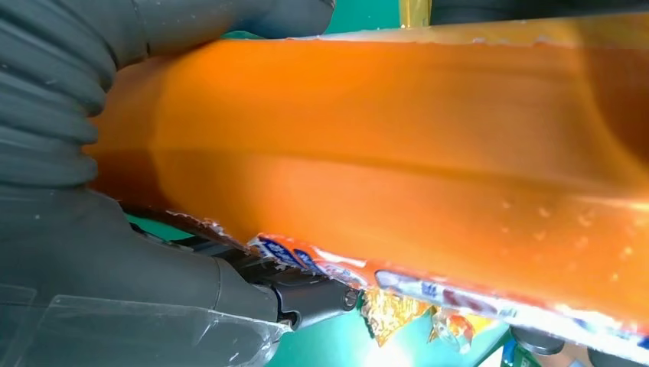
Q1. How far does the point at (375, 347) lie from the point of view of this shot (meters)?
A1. Looks like 0.442m.

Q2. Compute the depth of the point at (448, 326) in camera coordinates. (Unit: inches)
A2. Around 17.4in.

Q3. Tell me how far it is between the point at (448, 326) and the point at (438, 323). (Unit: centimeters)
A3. My estimate is 1.8cm.

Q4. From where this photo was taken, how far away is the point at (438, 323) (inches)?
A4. The depth is 18.1in.

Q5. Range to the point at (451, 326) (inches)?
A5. Roughly 17.3in.

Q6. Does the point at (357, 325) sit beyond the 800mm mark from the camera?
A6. No.

